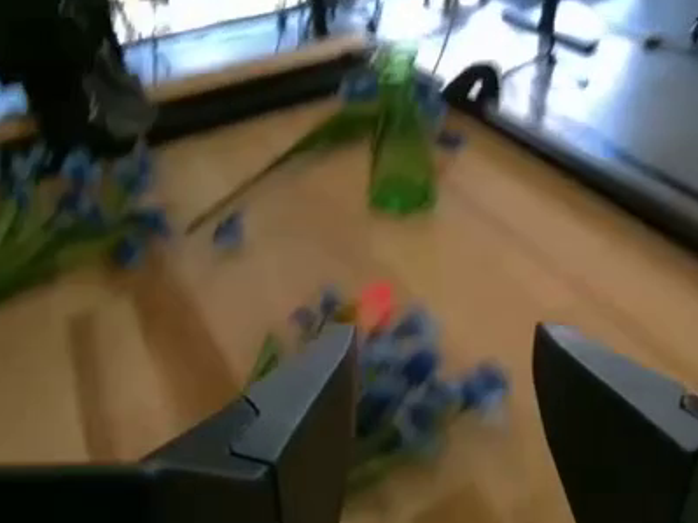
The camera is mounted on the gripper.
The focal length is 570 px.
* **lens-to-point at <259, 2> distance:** 3215 mm
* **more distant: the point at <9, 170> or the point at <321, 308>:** The point at <9, 170>
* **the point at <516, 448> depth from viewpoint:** 298 mm
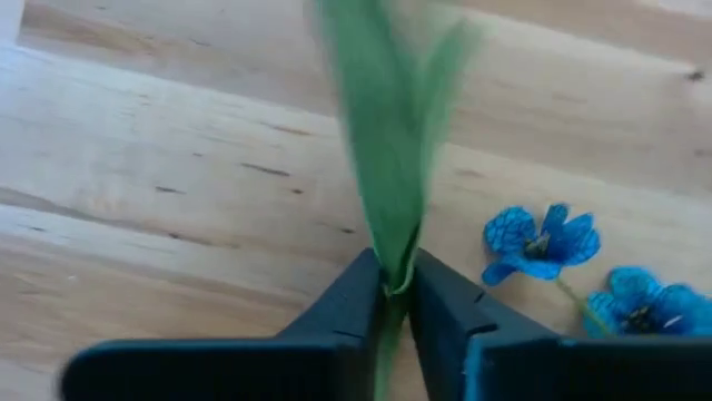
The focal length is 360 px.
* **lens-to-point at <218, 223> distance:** 113 mm
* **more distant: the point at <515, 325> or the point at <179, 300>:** The point at <179, 300>
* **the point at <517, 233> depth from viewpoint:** 115 mm
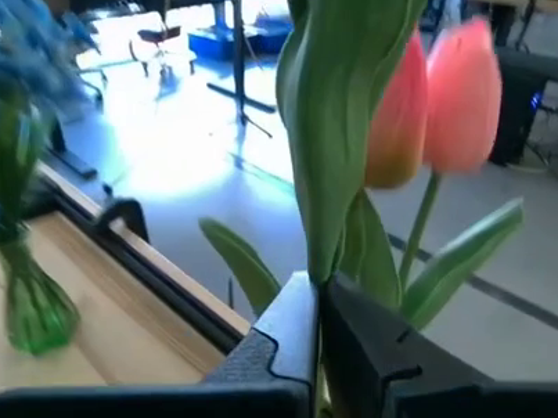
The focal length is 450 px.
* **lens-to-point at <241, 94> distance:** 3121 mm
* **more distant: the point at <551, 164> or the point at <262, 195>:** The point at <551, 164>
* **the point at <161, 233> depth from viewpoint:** 2010 mm
